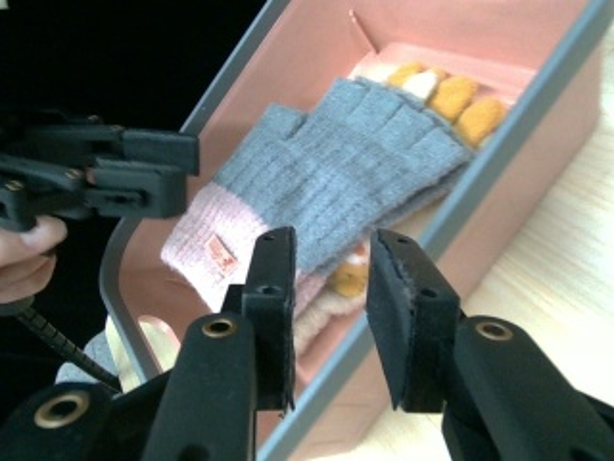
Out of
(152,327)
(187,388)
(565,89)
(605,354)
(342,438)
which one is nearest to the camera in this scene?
(187,388)

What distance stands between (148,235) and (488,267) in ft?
0.705

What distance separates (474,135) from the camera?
0.751ft

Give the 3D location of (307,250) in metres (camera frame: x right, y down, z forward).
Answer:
(0.000, 0.010, 0.201)

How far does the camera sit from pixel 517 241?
8.55 inches

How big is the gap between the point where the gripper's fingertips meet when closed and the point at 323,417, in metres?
0.091

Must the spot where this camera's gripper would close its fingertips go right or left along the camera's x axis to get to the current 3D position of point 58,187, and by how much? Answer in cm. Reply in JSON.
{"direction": "left", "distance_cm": 11.2}

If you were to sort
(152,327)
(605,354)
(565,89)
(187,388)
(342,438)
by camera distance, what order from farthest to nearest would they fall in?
(152,327) → (342,438) → (605,354) → (565,89) → (187,388)

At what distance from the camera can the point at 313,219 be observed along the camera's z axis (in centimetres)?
20.7

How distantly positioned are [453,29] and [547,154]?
0.117m

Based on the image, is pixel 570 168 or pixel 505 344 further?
pixel 570 168

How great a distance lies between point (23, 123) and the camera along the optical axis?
0.213 m

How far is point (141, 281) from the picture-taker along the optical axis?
28.6 cm

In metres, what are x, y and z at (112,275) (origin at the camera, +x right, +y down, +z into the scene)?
(-0.130, 0.030, 0.272)

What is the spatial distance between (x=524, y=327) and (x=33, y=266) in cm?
25.7

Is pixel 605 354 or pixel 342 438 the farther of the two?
pixel 342 438

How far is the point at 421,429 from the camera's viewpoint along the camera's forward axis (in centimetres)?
21.0

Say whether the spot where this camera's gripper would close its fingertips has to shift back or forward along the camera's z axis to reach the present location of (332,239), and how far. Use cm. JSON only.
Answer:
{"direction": "forward", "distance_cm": 8.7}

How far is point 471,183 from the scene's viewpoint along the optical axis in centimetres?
14.5

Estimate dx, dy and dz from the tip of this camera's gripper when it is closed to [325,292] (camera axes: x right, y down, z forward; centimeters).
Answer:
(0.5, 2.7, 11.3)

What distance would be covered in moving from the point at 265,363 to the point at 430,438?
16.9 centimetres

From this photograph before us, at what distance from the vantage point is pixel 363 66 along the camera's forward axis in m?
0.321

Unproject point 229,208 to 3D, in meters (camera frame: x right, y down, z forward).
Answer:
(-0.042, -0.012, 0.222)

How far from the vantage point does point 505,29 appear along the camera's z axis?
23.0 centimetres

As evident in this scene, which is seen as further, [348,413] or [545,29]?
[545,29]

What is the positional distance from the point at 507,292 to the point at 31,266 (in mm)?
252

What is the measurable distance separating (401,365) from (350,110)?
0.614 feet
